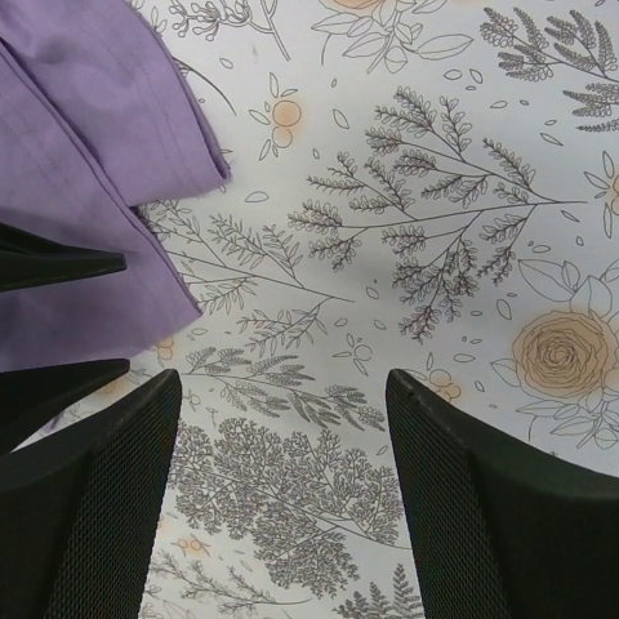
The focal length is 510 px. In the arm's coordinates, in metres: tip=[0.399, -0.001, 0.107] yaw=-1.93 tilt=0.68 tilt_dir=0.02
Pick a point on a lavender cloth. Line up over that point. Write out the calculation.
Lavender cloth: pixel (35, 115)
Where the gripper would land: (343, 309)
Gap right in the picture ~ -0.157 m
Gap up in the picture ~ 0.091 m
Picture right, in the arm's axes = (cos(yaw), sin(yaw)) = (cos(-1.93), sin(-1.93)) = (-0.352, -0.936)
Picture up, in the arm's axes = (-sin(yaw), cos(yaw)) = (0.936, -0.352)
Move = gap right * picture right + gap up * picture up = -0.157 * (-0.352, -0.936) + 0.091 * (0.936, -0.352) = (0.140, 0.115) m
Goal = tip + move = (0.399, -0.001) + (0.140, 0.115) = (0.539, 0.114) m
Length of the move = sqrt(0.140**2 + 0.115**2) = 0.181 m
Lined up before the move (within 0.02 m)? 0.181 >= 0.02, so no
